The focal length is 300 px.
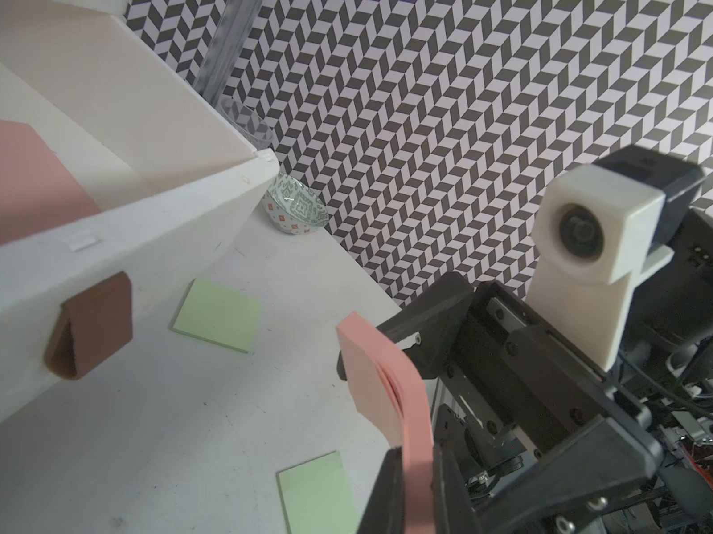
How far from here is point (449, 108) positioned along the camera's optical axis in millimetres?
567

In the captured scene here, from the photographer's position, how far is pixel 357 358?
0.122 metres

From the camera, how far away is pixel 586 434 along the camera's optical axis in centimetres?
9.2

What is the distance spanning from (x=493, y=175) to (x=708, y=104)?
0.346 m

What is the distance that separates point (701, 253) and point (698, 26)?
558 mm

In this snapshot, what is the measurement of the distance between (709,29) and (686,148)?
159 millimetres

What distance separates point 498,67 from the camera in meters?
0.515

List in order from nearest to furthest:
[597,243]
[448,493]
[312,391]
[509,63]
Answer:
[448,493] → [597,243] → [312,391] → [509,63]

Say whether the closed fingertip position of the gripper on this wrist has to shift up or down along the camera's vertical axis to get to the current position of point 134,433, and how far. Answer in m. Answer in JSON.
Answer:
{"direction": "down", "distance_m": 0.071}

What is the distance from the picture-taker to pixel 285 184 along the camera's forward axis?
1.896ft

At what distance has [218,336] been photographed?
0.366 m

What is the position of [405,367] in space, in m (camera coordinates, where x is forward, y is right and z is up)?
(0.102, 0.018, -0.034)

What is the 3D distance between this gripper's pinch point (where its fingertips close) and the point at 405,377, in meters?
0.023

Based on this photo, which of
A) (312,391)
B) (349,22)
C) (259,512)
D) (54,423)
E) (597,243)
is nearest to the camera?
(597,243)

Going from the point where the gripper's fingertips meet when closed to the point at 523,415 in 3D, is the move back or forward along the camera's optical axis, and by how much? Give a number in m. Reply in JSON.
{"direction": "forward", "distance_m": 0.050}

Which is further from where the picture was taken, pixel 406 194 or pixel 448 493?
pixel 406 194

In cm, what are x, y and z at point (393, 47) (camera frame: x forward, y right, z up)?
(57.3, 7.6, 37.7)

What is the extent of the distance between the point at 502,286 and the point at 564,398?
0.066 meters

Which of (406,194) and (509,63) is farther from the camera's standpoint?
(406,194)

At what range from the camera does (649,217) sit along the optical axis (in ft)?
0.258

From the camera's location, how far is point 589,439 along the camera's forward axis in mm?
91

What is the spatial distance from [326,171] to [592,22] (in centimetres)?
53.1

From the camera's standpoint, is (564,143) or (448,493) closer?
(448,493)

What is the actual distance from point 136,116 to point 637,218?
0.852 ft

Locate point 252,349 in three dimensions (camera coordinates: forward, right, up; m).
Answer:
(0.383, -0.120, -0.096)

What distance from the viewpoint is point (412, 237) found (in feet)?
2.218

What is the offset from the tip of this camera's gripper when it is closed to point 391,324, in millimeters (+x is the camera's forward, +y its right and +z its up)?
(62, 2, 28)
